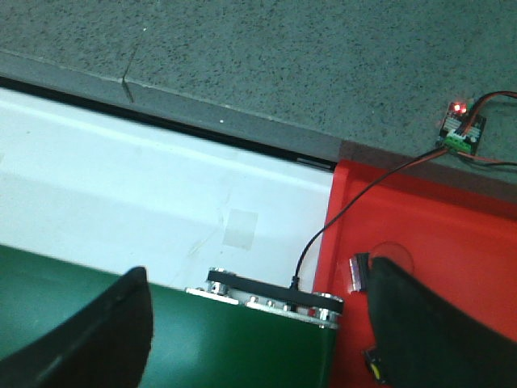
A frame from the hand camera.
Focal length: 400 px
### Please tell me the depth of the red tray near (451, 219) as seen from the camera. A rough figure will do. Tell me briefly.
43 centimetres or so.

### Please tell me the depth of the small circuit board near (462, 129) as seen from the camera. A rough figure will do. Tell me briefly.
35 centimetres or so.

### Where does the red tray near (451, 219) sit laterally compared with the fingertips? A rough figure will do. Tell me briefly.
Close to 21 centimetres right.

### Give the horizontal offset in the image from the fingertips to the small circuit board near (462, 129). A rough figure will do. Tell me briefly.
Probably 17 centimetres right.

